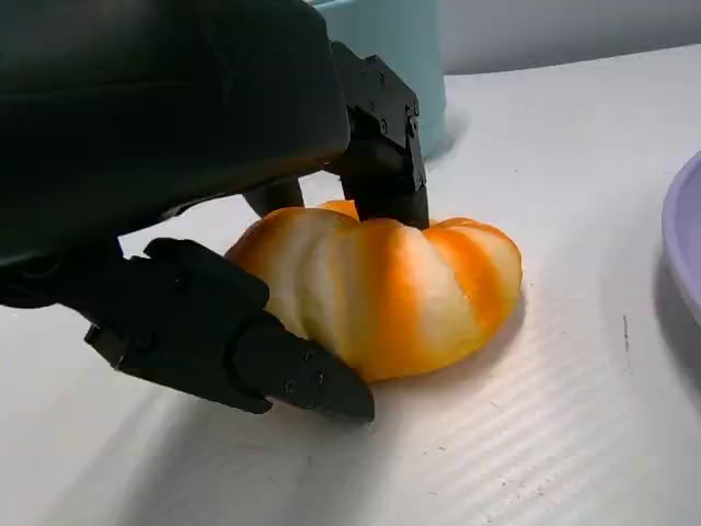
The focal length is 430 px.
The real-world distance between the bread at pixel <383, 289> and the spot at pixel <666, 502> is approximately 8.0cm.
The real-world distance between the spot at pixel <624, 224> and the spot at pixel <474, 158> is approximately 9.4cm.
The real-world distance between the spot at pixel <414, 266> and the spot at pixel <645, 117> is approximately 18.3cm.
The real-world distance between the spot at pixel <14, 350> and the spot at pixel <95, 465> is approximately 11.5cm.
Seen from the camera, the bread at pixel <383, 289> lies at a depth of 12.1cm.
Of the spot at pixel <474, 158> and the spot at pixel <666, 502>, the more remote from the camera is the spot at pixel <474, 158>.
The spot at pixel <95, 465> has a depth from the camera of 14.7cm.
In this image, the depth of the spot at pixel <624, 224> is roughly 16.4cm.
